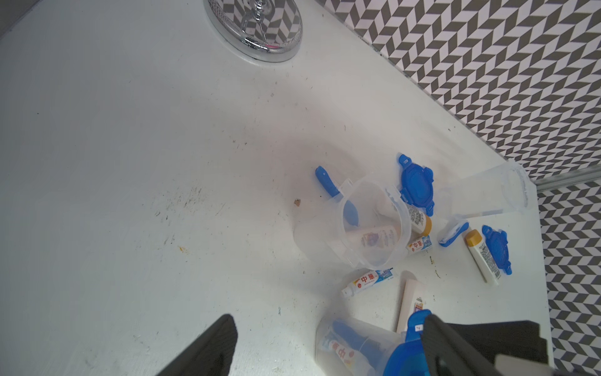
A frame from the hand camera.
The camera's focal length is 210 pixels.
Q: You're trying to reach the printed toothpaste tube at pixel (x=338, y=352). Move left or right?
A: Right.
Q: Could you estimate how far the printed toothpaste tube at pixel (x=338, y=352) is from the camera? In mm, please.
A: 241mm.
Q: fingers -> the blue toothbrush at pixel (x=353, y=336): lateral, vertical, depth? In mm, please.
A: Right: 38mm, down: 147mm and forward: 87mm.
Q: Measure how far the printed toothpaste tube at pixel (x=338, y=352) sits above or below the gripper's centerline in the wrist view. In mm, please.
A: Down: 165mm.
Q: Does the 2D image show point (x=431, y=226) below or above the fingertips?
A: Above.
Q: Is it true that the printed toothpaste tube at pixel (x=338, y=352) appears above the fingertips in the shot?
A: No.
